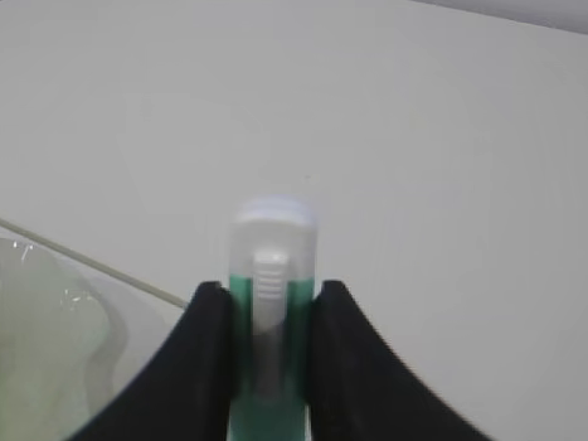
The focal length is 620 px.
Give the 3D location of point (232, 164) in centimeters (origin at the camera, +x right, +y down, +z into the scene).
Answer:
(-5.3, -4.8, 52.9)

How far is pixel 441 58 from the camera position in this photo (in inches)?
27.11

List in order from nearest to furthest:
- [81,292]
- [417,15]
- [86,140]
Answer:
[81,292] → [86,140] → [417,15]

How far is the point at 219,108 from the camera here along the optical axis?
1.957ft

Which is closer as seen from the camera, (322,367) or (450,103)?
(322,367)

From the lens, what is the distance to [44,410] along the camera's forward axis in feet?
1.11

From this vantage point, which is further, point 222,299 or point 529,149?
point 529,149

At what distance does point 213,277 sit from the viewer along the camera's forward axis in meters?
0.43

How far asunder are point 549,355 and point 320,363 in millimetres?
330

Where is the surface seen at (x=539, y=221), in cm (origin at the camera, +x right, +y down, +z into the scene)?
(18.7, 0.0, 48.3)

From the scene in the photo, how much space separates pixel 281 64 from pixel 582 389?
1.439 ft

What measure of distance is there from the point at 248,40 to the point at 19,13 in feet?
0.99

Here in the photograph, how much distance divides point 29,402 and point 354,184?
28.5cm

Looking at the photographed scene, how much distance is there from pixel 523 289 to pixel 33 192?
1.233 ft

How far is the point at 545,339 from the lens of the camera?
39.8 centimetres

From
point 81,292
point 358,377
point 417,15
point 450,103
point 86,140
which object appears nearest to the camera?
point 358,377

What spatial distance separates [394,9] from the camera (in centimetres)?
79.3

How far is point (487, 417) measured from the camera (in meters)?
0.36

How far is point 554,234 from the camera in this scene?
0.47m

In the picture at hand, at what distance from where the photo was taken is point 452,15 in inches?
30.79

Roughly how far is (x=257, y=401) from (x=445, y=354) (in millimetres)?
293

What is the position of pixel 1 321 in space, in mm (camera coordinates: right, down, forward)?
(-175, 60, 373)

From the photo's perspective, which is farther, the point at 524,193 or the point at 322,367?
the point at 524,193
